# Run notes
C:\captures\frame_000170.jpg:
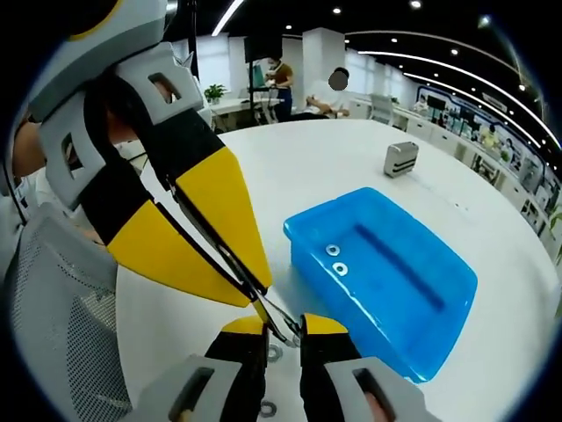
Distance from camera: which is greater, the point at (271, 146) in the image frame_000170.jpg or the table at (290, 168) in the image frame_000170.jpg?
The point at (271, 146) in the image frame_000170.jpg
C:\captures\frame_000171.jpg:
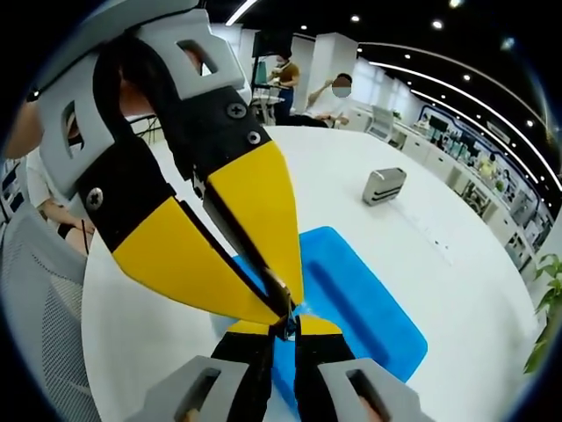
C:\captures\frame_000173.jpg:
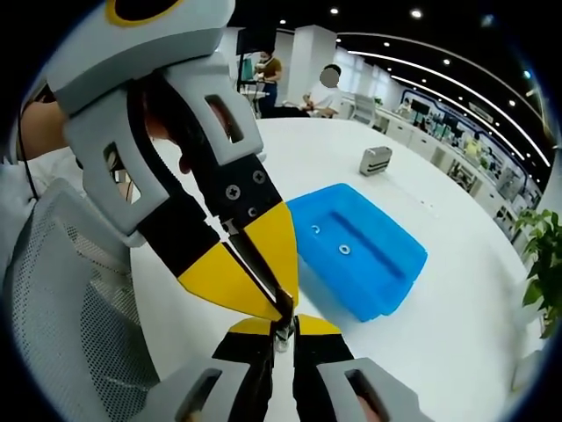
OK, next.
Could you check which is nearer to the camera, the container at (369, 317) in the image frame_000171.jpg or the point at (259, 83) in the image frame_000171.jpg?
The container at (369, 317) in the image frame_000171.jpg
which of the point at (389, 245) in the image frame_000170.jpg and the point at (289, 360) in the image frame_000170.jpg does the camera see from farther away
The point at (389, 245) in the image frame_000170.jpg
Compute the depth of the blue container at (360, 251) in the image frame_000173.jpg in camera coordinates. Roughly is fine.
25 cm
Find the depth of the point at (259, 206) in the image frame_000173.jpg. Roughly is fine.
7 cm
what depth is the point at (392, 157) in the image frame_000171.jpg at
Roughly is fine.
65 cm
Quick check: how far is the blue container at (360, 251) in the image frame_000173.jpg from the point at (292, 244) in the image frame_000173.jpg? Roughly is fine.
21 cm
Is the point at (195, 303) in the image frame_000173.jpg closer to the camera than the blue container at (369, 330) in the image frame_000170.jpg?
No
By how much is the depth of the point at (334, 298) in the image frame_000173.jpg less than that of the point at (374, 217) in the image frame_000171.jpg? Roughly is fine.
12 cm
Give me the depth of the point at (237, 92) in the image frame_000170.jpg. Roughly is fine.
303 cm
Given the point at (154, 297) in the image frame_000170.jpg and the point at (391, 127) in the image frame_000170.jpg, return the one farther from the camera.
The point at (391, 127) in the image frame_000170.jpg
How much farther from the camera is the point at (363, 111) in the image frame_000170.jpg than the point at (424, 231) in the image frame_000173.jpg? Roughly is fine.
186 cm
